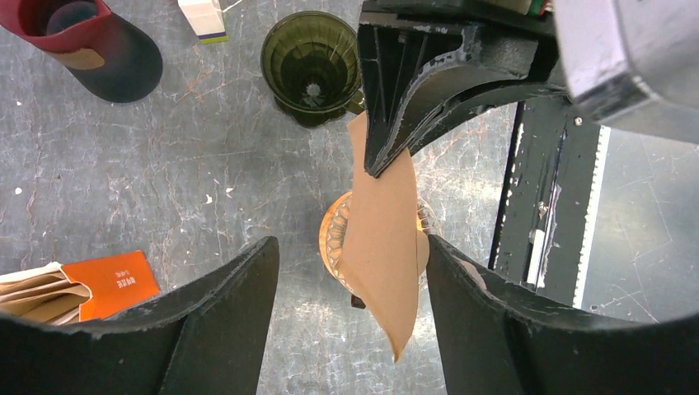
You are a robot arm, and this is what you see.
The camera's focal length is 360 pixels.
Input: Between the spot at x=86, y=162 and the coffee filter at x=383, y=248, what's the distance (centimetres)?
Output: About 38.9 cm
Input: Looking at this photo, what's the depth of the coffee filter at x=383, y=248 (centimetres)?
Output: About 18.9 cm
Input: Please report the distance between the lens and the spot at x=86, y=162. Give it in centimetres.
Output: About 40.0 cm
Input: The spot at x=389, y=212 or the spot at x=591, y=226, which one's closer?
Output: The spot at x=389, y=212
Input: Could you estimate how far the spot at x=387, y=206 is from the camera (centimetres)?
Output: About 18.9 cm
